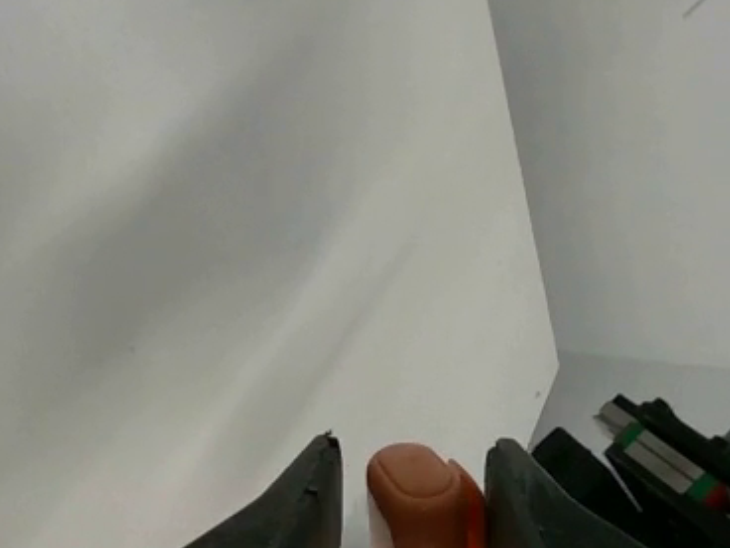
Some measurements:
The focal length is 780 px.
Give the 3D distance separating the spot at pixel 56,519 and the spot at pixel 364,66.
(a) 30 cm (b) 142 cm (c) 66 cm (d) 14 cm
(a) 30 cm
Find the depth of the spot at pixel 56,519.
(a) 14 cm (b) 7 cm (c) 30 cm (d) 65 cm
(c) 30 cm
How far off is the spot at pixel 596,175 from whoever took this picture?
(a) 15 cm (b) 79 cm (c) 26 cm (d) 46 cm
(b) 79 cm
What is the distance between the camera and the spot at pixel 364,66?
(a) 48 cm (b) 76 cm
(a) 48 cm
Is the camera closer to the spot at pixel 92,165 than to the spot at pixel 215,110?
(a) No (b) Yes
(b) Yes
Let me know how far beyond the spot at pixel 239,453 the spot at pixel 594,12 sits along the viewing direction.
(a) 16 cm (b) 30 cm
(b) 30 cm
